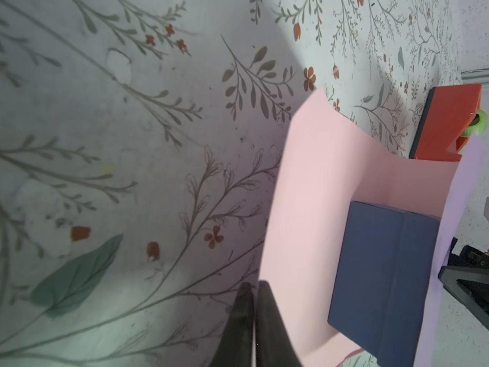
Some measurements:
1. Find: distance between gripper tips and the navy gift box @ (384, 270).
Around 13.4 centimeters
